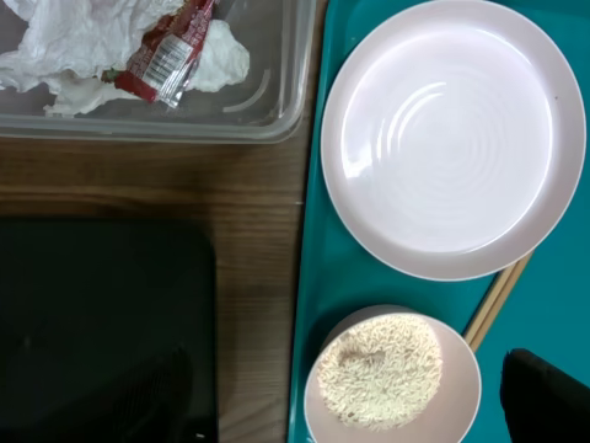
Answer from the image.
For the white plate at column 452, row 137 to get to the teal tray at column 589, row 305, it must be dragged across the image to the right.
As viewed by the camera, the glossy pale bowl at column 441, row 425 sits, relative to the gripper fingers, on the right.
The glossy pale bowl at column 441, row 425 is the target; the vertical direction the teal tray at column 589, row 305 needs to travel in the image is down.
Toward the white plate at column 452, row 137, the teal tray at column 589, row 305 must move in the image in this vertical direction: up.
